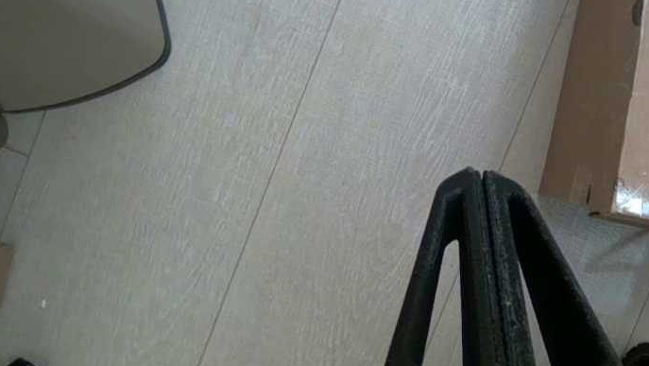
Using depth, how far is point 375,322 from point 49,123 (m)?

Approximately 0.355 m

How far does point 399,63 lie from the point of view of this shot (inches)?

Approximately 23.3 in

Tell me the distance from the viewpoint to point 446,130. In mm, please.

Approximately 592 mm

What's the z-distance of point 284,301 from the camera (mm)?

Approximately 609 mm

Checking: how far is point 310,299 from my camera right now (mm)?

Approximately 608 mm

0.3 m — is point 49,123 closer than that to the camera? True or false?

False

